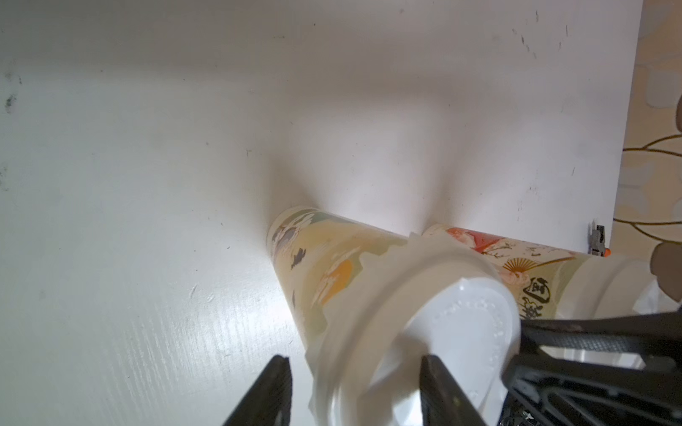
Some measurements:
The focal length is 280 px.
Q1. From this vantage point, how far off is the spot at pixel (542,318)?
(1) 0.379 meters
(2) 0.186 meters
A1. 2

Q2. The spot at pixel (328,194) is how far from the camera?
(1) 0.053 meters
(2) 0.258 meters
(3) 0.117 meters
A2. 2

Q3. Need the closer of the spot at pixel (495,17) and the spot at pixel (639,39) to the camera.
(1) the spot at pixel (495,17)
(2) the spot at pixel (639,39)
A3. 1

